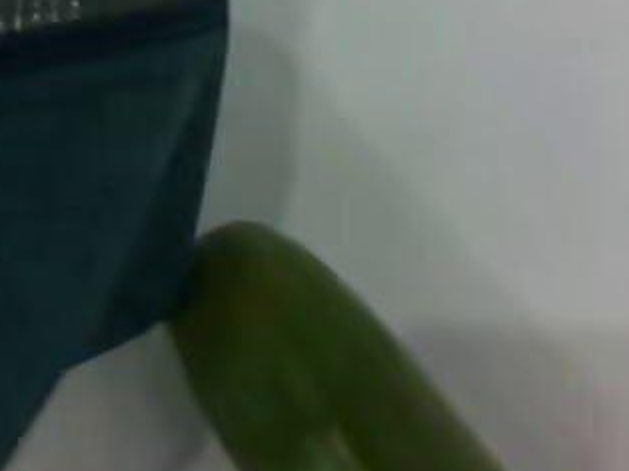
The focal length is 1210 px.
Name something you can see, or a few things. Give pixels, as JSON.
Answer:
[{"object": "cucumber", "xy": [370, 450]}]

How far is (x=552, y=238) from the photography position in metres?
0.319

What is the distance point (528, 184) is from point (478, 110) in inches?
0.97

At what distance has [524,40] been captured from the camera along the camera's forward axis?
13.42 inches

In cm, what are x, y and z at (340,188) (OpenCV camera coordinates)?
(0.7, -1.2, 31.6)

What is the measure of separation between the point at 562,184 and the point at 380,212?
49 millimetres

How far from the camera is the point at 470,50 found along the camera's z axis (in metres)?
0.339

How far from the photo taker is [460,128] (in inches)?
12.93

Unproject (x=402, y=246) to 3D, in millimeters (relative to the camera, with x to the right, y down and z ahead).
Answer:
(22, 3, 312)

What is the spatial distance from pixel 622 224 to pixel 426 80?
2.50 inches

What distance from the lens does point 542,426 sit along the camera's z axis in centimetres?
29.7

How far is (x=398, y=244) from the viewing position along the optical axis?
1.023 feet

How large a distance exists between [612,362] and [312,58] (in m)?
0.110

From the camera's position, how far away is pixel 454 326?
12.00 inches

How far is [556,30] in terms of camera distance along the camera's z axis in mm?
343
